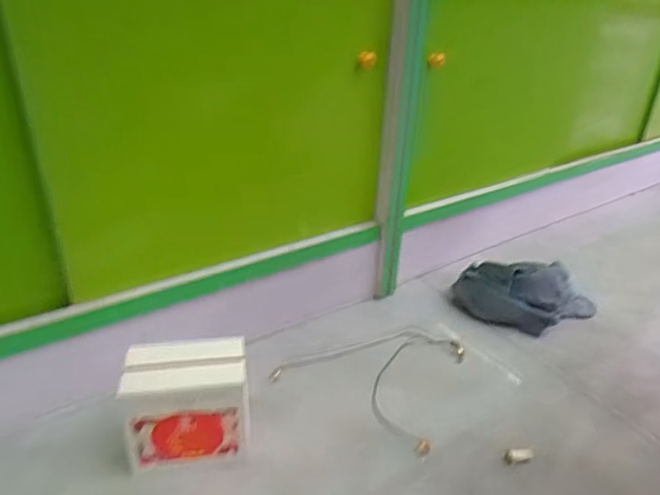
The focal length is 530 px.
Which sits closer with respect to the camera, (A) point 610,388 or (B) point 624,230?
(A) point 610,388

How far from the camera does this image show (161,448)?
20.96 inches

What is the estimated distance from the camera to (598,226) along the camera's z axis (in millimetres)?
1114

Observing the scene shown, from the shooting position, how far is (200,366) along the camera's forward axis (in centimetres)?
52.6

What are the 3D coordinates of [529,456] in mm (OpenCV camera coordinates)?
(217, 228, 570)

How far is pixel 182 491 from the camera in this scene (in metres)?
0.521

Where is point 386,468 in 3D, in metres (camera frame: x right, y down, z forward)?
(0.061, 0.234, 0.564)

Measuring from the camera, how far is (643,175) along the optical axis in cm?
126.0

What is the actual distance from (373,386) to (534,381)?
0.671ft

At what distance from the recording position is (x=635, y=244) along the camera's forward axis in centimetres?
100.8

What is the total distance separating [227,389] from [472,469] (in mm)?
273

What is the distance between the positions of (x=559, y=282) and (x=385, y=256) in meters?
0.266

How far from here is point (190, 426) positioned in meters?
0.520

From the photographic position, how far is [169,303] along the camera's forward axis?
0.620 m

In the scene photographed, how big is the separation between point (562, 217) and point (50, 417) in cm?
94.3

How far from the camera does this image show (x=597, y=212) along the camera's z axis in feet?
3.657

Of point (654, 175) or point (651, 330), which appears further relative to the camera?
point (654, 175)

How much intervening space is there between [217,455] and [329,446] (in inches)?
4.64

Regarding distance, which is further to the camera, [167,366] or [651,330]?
[651,330]

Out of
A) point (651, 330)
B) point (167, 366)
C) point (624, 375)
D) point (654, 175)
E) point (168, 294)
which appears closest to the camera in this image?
point (167, 366)

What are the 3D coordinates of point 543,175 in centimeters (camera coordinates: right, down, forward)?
(39.2, -13.1, 95.7)

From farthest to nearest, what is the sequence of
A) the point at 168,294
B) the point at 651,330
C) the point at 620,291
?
the point at 620,291
the point at 651,330
the point at 168,294

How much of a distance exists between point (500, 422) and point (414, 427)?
0.332 ft
